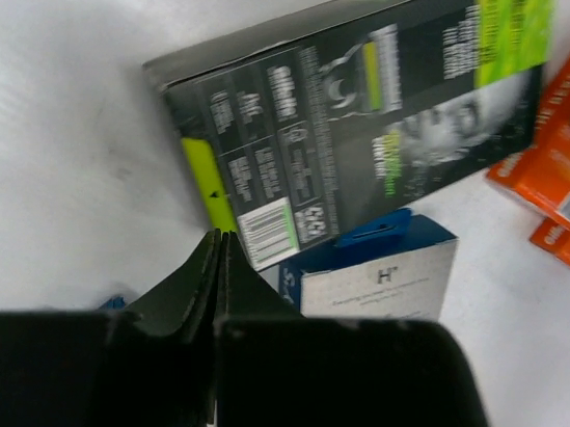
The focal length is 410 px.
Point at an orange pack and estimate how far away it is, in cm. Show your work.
Position in the image: (550, 236)
Opposite edges: (550, 253), (565, 229)
Apparent span = √((565 - 550)² + (253 - 229)²) = 28 px
Real span ≈ 2.2 cm
Distance from the camera = focal length × real span / apparent span = 410 × 2.2 / 28 = 32.2 cm
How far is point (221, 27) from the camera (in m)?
0.191
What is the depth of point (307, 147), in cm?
16.8
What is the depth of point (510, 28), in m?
0.178
